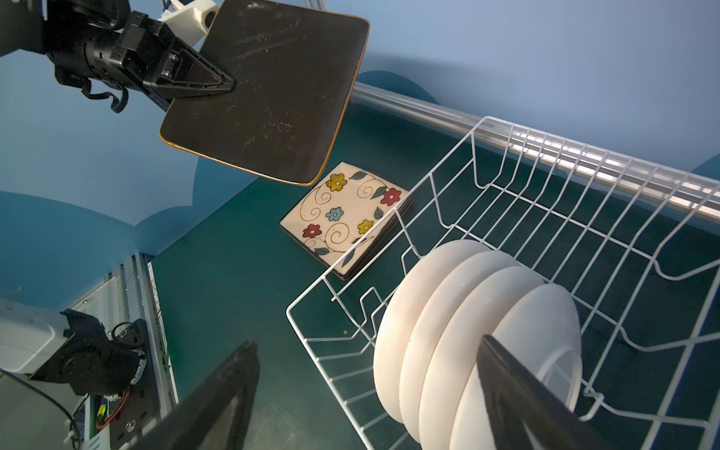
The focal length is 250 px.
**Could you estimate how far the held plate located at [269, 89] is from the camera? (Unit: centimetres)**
approx. 27.8 cm

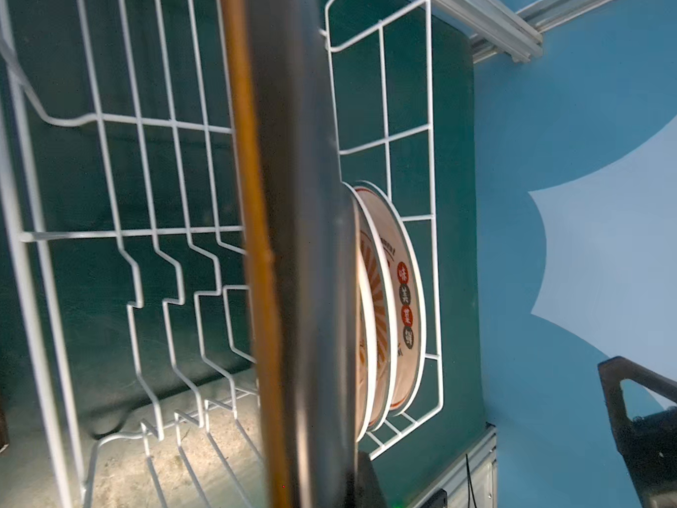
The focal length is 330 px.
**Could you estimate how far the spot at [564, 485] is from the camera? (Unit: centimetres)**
approx. 63.5 cm

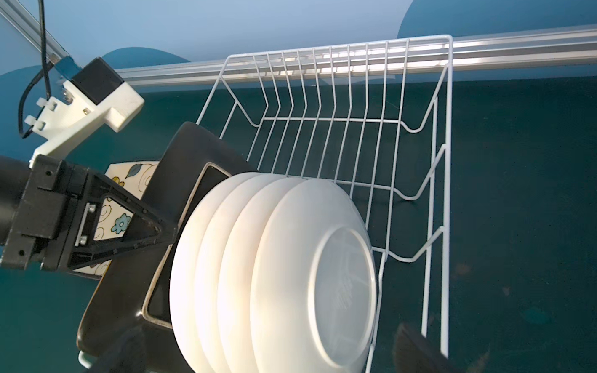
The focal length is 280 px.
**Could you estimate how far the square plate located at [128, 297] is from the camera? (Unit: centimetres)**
approx. 20.5 cm

